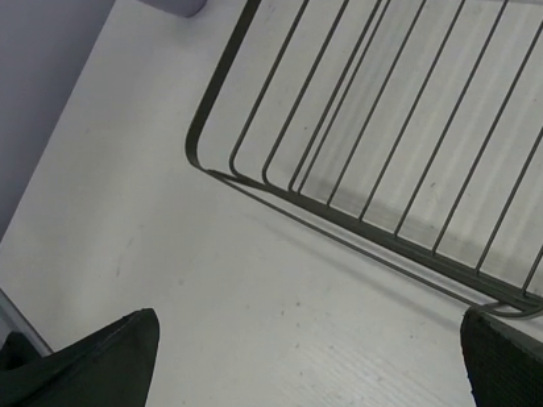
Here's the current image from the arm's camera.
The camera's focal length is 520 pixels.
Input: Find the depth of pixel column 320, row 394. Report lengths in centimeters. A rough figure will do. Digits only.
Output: 36
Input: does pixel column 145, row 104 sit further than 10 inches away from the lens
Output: yes
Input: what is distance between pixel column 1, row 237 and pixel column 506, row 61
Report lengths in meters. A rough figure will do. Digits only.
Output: 0.70
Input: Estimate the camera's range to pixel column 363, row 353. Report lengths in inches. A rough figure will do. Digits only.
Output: 14
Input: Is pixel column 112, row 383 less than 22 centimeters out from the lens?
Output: yes
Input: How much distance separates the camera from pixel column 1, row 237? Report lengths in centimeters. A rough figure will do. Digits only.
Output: 76
